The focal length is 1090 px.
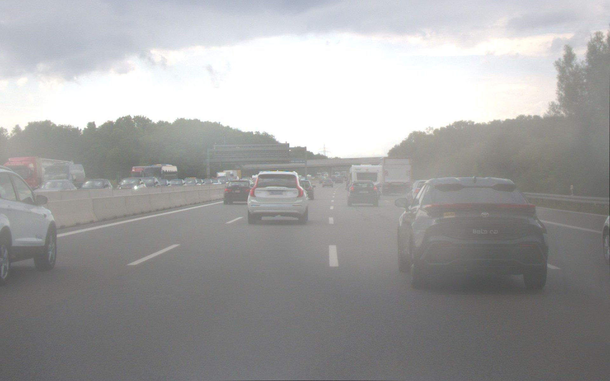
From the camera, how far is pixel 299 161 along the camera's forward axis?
111 ft

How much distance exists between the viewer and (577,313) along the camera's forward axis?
1275 centimetres

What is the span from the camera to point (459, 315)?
41.7 ft

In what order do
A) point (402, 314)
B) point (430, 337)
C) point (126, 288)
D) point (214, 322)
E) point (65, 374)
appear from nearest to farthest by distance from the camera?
point (65, 374) → point (430, 337) → point (214, 322) → point (402, 314) → point (126, 288)

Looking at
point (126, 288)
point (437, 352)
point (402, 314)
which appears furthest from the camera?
point (126, 288)

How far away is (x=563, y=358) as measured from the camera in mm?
9405

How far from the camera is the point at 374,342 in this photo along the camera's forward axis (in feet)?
34.2

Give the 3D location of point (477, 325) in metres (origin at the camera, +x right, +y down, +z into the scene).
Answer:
(1.80, 1.42, 11.24)

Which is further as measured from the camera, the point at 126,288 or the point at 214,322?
the point at 126,288

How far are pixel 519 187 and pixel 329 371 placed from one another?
5.14m

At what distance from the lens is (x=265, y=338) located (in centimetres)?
1061

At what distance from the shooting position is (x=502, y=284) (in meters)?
13.1

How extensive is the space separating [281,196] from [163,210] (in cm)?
1725

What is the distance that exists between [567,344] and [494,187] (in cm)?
327

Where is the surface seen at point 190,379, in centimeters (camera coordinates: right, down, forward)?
(-86, 146, 829)

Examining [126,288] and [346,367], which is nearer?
[346,367]

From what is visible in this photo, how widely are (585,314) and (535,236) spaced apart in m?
1.07

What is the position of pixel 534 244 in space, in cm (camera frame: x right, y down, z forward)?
(276, 69, 1296)

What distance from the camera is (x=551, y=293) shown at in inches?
514

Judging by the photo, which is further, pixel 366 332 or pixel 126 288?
pixel 126 288

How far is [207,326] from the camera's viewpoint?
1119 centimetres

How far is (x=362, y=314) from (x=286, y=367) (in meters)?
3.87

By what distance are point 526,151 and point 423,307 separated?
2.23m
